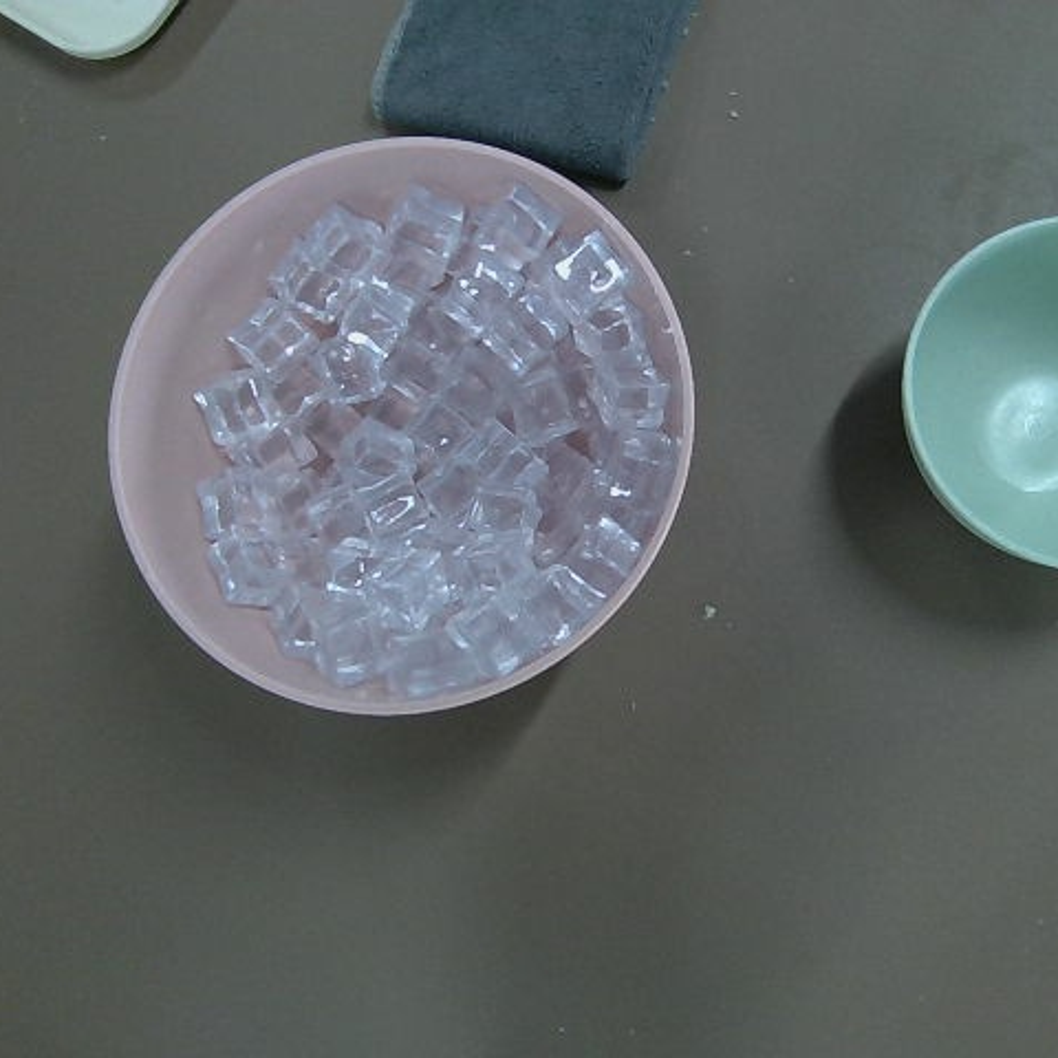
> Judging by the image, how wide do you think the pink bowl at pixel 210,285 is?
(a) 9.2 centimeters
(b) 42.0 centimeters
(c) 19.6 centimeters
(c) 19.6 centimeters
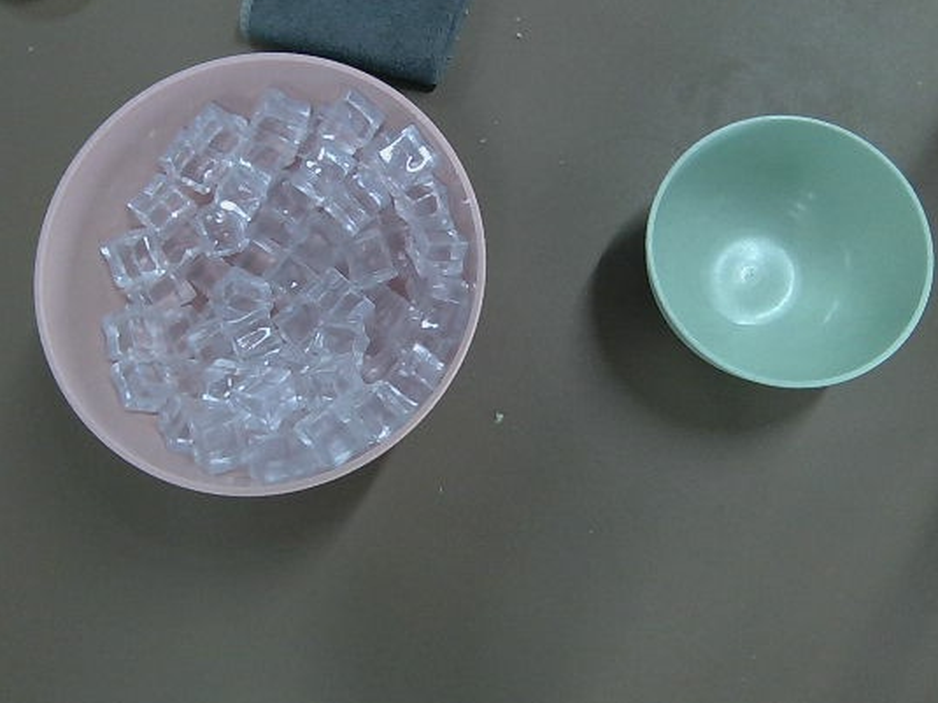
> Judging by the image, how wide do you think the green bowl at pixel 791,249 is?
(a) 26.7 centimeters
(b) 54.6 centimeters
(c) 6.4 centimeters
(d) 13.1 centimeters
(d) 13.1 centimeters
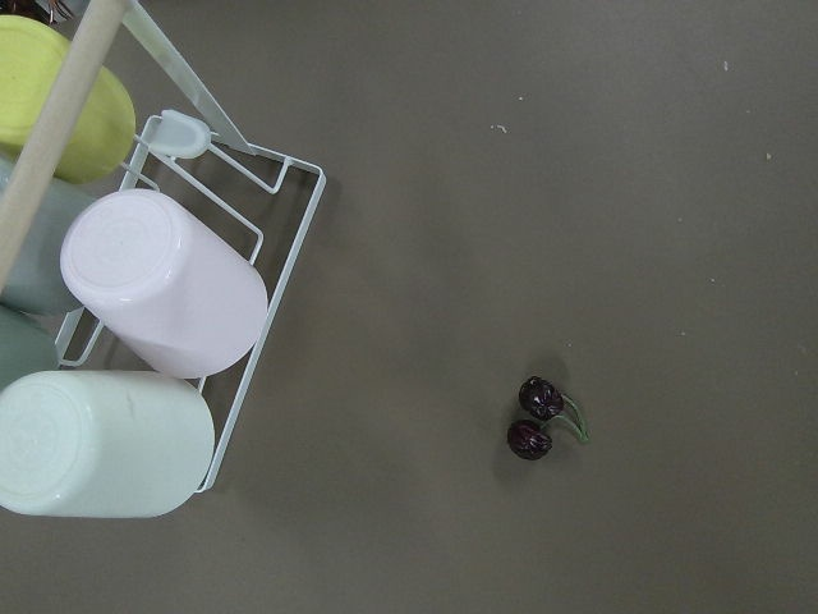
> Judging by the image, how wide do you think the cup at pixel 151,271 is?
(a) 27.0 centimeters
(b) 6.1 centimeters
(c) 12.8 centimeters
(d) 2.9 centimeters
(b) 6.1 centimeters
